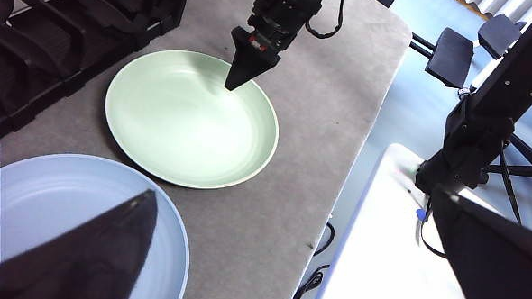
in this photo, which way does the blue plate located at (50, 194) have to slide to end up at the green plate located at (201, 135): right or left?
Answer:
right
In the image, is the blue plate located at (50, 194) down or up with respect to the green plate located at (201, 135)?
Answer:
down
